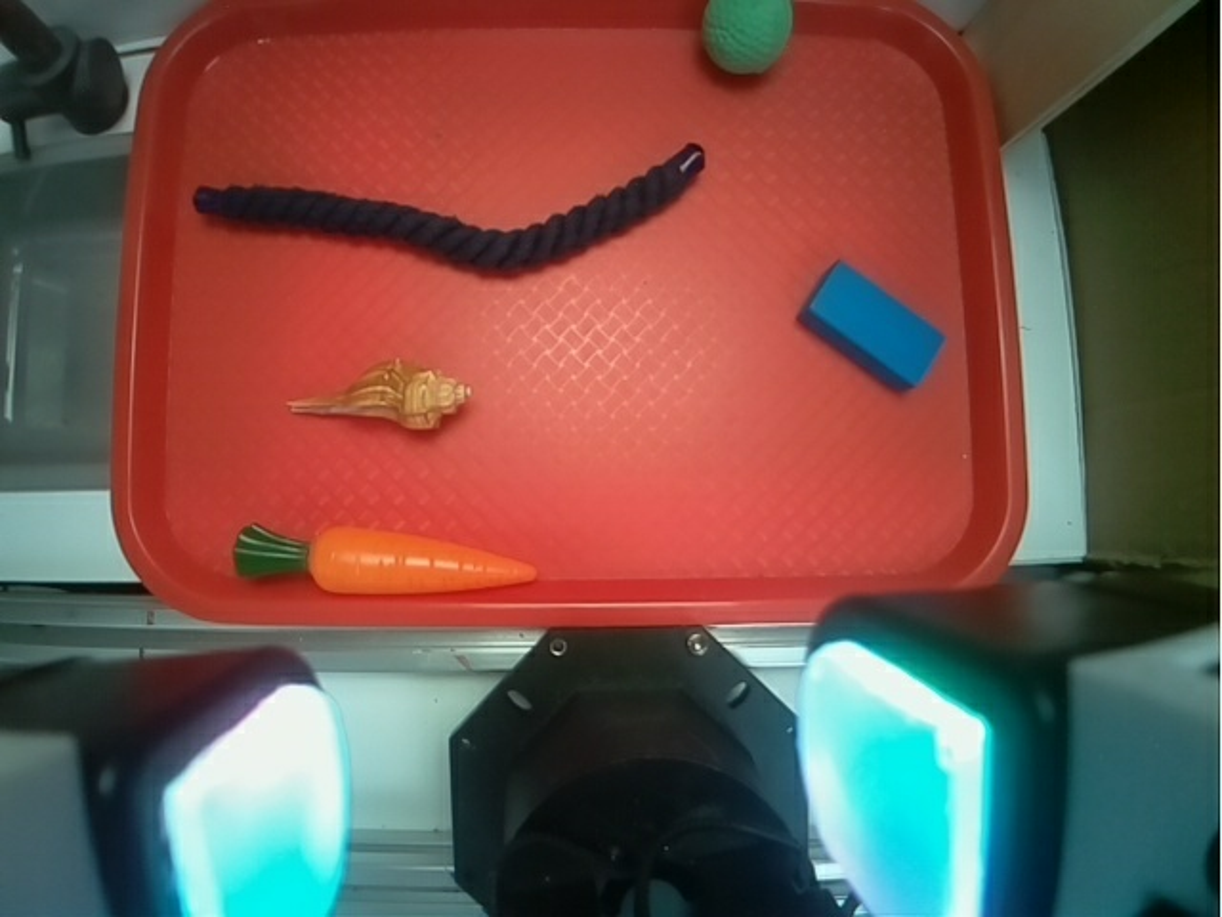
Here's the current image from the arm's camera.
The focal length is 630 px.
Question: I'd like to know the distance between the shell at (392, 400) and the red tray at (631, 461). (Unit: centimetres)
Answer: Around 10.7 centimetres, point to point.

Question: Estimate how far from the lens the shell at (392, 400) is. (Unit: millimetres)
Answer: It's roughly 257 millimetres from the lens.

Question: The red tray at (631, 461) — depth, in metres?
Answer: 0.288 metres or so.

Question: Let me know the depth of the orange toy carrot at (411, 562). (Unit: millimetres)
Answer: The camera is 265 millimetres from the orange toy carrot at (411, 562).

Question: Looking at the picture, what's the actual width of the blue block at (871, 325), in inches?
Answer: 1.3 inches wide.

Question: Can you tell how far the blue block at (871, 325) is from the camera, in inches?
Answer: Around 11.0 inches.

